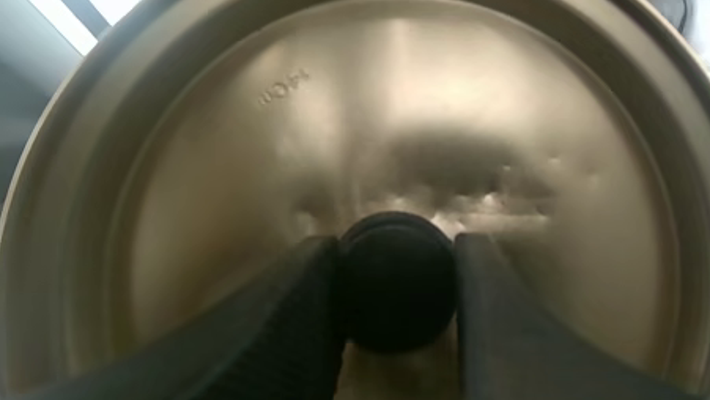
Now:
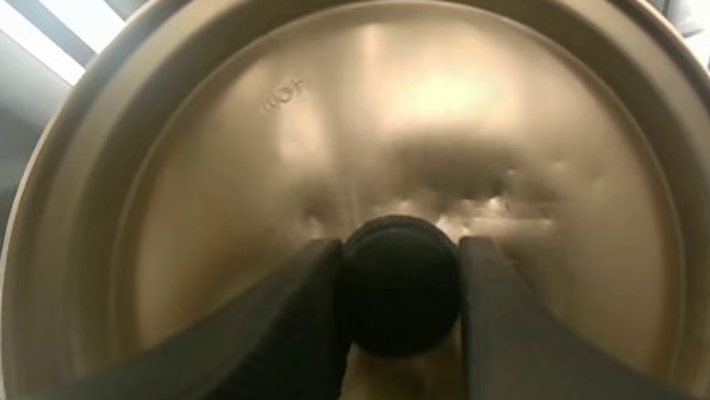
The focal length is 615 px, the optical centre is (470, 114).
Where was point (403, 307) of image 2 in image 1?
[418, 316]
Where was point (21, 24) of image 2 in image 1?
out of view
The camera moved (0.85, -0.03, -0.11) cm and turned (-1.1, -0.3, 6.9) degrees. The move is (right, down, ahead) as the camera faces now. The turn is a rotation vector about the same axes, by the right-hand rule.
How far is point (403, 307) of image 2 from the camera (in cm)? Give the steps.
In image 1: (418, 316)
Lens distortion: small
Without the rotation = (418, 316) rotated by (1.1, 0.3, -6.9) degrees = (445, 308)
Shift in x = 445 - 403 = 42 px
Pixels from centre = 445 - 470 = -25 px
Depth = (focal length * move right - pixels from centre * move ahead) / shift = (615 * 0.85 - (-25) * (-0.11)) / 42 = (522.75 - 2.75) / 42 = 520 / 42 = 12.4 cm
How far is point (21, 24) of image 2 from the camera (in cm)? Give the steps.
In image 1: out of view, so can't triangulate
Estimated depth: about 106.9 cm
